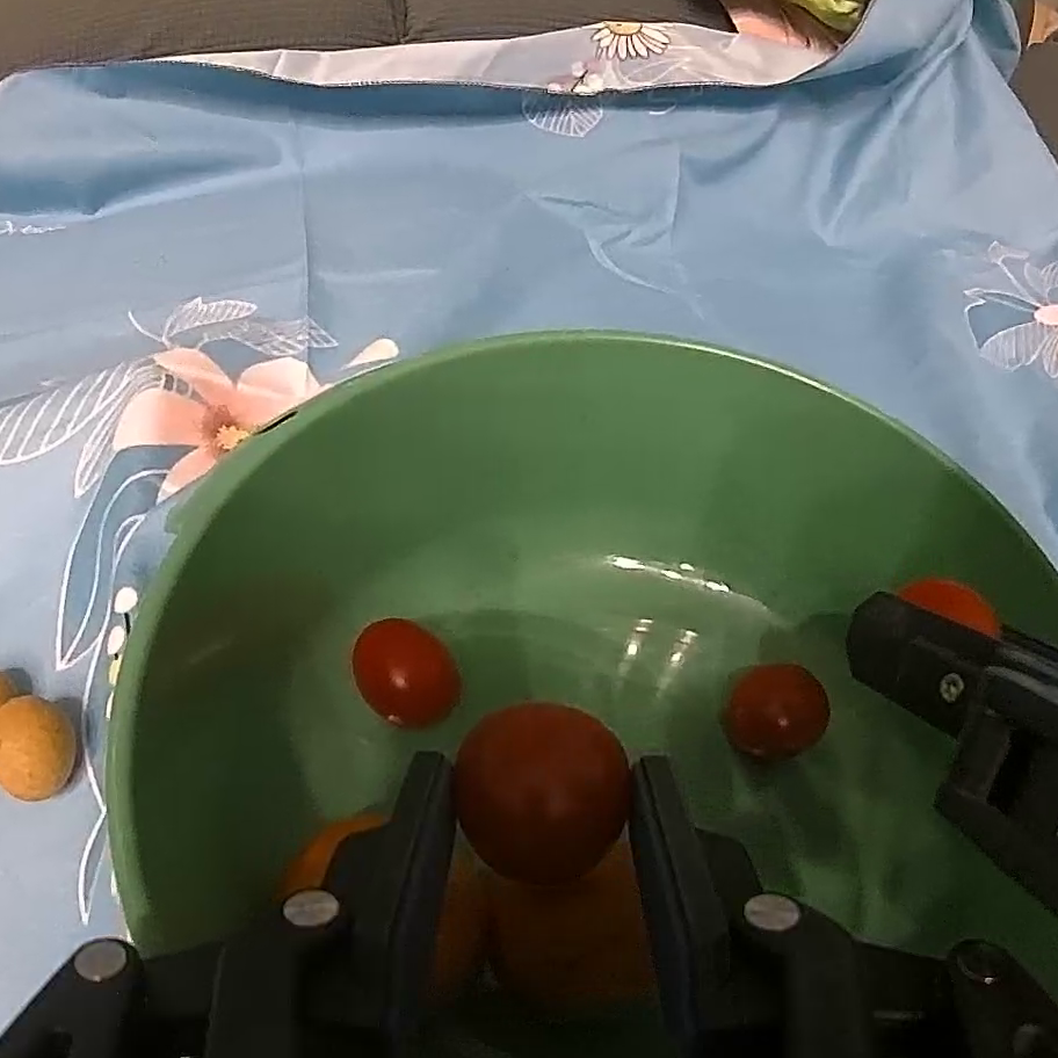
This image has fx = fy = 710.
The red tomato at [408, 679] — how wide is it in reality in cm? 3 cm
what is distance of the brownish round fruit at [544, 778] to the camera
I need it in cm. 11 cm
For this image, determine the depth of the green bowl. I need it in cm. 21 cm
Estimate the true distance between the brownish round fruit at [544, 778] and the green bowl at [615, 522]. I need it in cm. 11 cm
